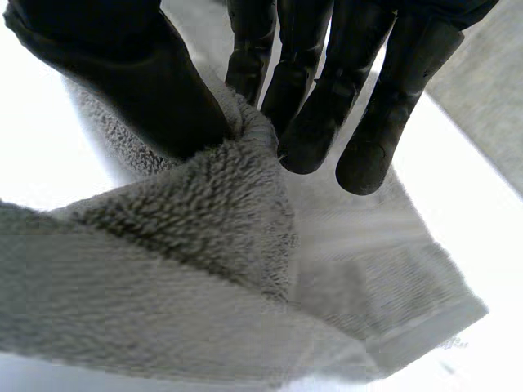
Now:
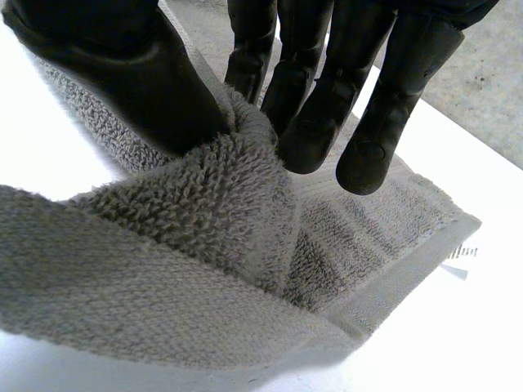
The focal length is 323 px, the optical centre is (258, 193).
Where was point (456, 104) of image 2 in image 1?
[509, 158]
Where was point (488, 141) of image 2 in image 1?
out of view
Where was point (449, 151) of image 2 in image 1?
[485, 211]
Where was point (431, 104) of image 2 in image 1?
[482, 153]
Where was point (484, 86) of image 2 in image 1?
out of view
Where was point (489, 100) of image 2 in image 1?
out of view
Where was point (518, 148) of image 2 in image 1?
out of view
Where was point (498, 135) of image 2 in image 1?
out of view
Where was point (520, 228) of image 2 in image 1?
out of view
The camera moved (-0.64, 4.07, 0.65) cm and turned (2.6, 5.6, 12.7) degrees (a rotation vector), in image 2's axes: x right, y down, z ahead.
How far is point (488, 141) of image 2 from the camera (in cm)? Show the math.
Same point in image 1: out of view, so can't triangulate
Estimated depth: about 54.9 cm
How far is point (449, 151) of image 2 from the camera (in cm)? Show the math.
Same point in image 1: (485, 211)
Lens distortion: small
With the camera's turn undone = (485, 211) rotated by (-2.6, -5.6, -12.7) degrees = (441, 180)
Parallax in y = 180 - 151 = 29 px
Pixels from centre = 180 - 193 = -13 px
Depth = (focal length * move down - pixels from centre * move ahead) / parallax = (323 * 4.07 - (-13) * 0.65) / 29 = (1314.61 - (-8.45)) / 29 = 1323.06 / 29 = 45.6 cm
